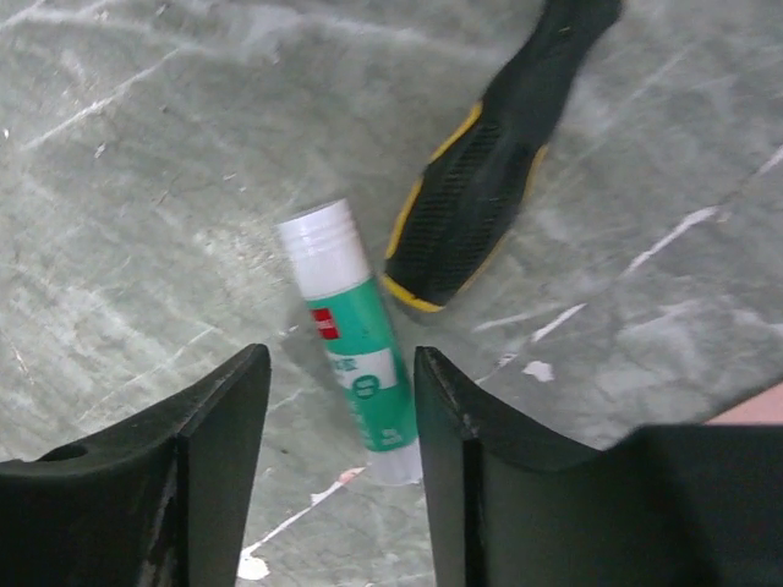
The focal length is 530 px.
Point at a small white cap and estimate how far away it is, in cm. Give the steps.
Pixel: (318, 235)
Edges: (310, 210), (339, 292)
Size in the image = sqrt((339 - 310)^2 + (292 - 210)^2) = 87 px
Actual size ≈ 2.2 cm
Distance from the camera = focal length * actual size / size in the image = 530 * 2.2 / 87 = 13.4 cm
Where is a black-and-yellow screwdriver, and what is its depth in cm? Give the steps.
Pixel: (469, 192)
Edges: (465, 121), (538, 166)
Size in the image = sqrt((538 - 465)^2 + (166 - 121)^2) = 86 px
Actual size ≈ 2.0 cm
Distance from the camera = focal length * actual size / size in the image = 530 * 2.0 / 86 = 12.3 cm
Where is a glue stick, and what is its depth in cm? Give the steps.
Pixel: (335, 281)
Edges: (328, 358), (393, 334)
Size in the image = sqrt((393 - 328)^2 + (358 - 334)^2) = 69 px
Actual size ≈ 1.9 cm
Distance from the camera = focal length * actual size / size in the image = 530 * 1.9 / 69 = 14.6 cm
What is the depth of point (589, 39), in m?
0.117
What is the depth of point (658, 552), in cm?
3.4
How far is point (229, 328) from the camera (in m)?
0.165
